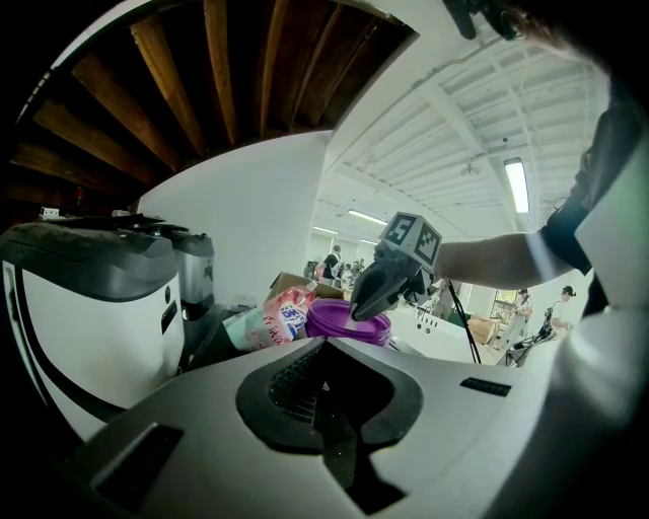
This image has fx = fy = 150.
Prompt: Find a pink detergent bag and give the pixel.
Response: x=272, y=319

